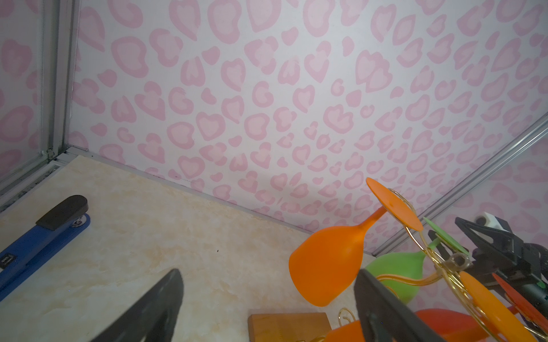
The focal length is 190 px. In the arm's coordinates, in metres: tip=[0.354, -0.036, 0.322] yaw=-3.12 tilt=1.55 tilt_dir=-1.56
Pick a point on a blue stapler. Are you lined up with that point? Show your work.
Blue stapler: pixel (63, 222)
Spot straight below the gripper: below the image
Error right in the image ≈ -0.208 m
Error up in the image ≈ 0.164 m
Image right, in the arm's axes = (cos(yaw), sin(yaw)) = (cos(-3.12), sin(-3.12)) = (-1.000, -0.022)
Image up, in the arm's axes = (-sin(yaw), cos(yaw)) = (0.022, -1.000)
Move = error right * image right + error up * image up = -0.208 * (-1.000, -0.022) + 0.164 * (0.022, -1.000) = (0.212, -0.159) m
Goal = tip + move = (0.354, -0.036) + (0.212, -0.159) = (0.566, -0.195) m
Distance to move = sqrt(0.212^2 + (-0.159)^2) = 0.265 m
Lined up (within 0.02 m)? 0.265 >= 0.02, so no
